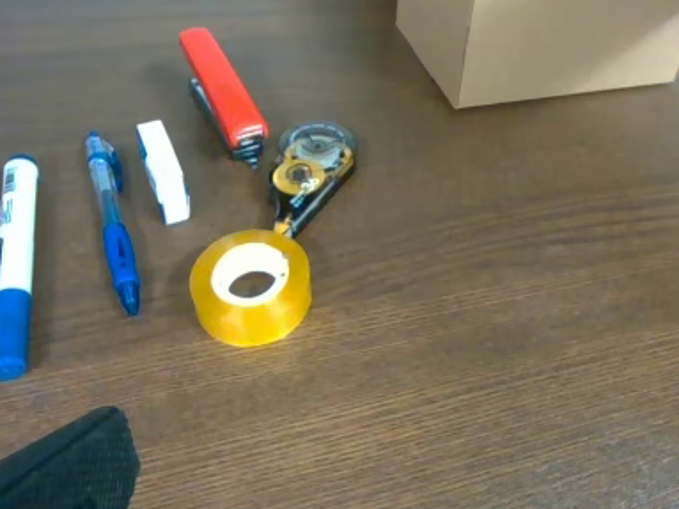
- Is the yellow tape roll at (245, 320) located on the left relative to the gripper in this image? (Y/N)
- Y
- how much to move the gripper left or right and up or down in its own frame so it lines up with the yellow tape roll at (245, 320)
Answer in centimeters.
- 7.5cm left, 7.2cm down
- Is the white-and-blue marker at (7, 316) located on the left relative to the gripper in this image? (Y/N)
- Y
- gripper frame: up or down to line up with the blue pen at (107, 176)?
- down
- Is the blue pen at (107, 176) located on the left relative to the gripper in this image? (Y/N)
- Y
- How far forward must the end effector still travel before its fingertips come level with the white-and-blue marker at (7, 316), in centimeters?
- 13.0cm
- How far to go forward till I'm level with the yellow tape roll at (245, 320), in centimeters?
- 13.6cm
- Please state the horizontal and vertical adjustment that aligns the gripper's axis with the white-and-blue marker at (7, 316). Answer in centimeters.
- 17.5cm left, 6.7cm down
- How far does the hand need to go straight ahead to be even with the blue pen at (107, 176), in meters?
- 0.223m
